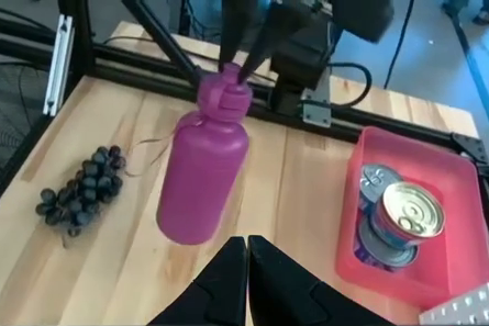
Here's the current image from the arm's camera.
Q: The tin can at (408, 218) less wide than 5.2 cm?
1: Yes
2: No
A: 2
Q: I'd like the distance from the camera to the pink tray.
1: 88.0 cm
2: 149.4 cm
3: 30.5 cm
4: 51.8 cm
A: 4
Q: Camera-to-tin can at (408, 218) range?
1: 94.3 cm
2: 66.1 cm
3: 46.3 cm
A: 3
